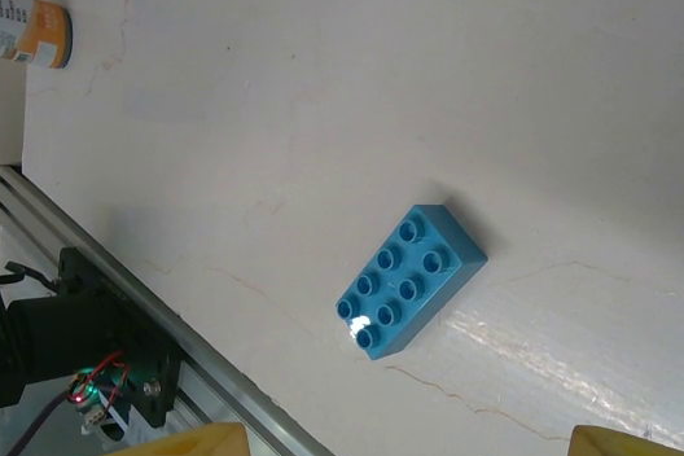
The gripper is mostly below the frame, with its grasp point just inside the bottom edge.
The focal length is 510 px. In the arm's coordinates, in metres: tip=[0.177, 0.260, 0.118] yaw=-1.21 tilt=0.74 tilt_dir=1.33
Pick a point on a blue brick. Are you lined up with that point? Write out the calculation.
Blue brick: at (411, 281)
Going straight down, the gripper lands at: (592, 345)
Offset right in the picture ~ -0.063 m
Offset up in the picture ~ 0.020 m
Picture right, in the arm's axes = (cos(yaw), sin(yaw)) = (cos(-1.21), sin(-1.21)) = (0.353, -0.936)
Picture up, in the arm's axes = (-sin(yaw), cos(yaw)) = (0.936, 0.353)
Move = offset right * picture right + offset up * picture up = -0.063 * (0.353, -0.936) + 0.020 * (0.936, 0.353) = (-0.004, 0.066) m
Target = tip + move = (0.177, 0.260) + (-0.004, 0.066) = (0.173, 0.326) m
Distance to move = sqrt((-0.004)**2 + 0.066**2) = 0.066 m
Lined up (within 0.02 m)? 0.066 >= 0.02, so no
